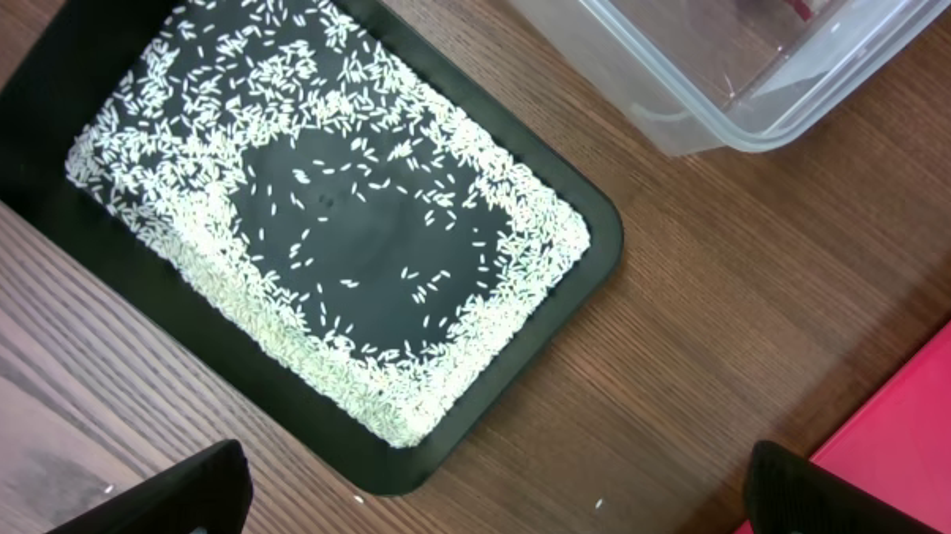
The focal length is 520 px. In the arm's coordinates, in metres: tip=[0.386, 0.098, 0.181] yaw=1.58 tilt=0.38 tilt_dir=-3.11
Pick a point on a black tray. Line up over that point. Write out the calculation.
Black tray: pixel (98, 33)
Spot straight below the gripper: (502, 322)
Gap right in the picture ≈ -0.204 m
Gap up in the picture ≈ 0.145 m
Picture right, in the arm's axes = (cos(yaw), sin(yaw)) = (cos(1.58), sin(1.58)) = (-0.009, 1.000)
Picture up, in the arm's axes = (-sin(yaw), cos(yaw)) = (-1.000, -0.009)
Move = gap right · picture right + gap up · picture up = -0.204 · (-0.009, 1.000) + 0.145 · (-1.000, -0.009) = (-0.143, -0.205) m
Goal = tip + move = (0.386, 0.098) + (-0.143, -0.205) = (0.243, -0.107) m
Distance to move = √((-0.143)² + (-0.205)²) = 0.250 m
Lined up already (within 0.02 m)? 0.250 ≥ 0.02, so no
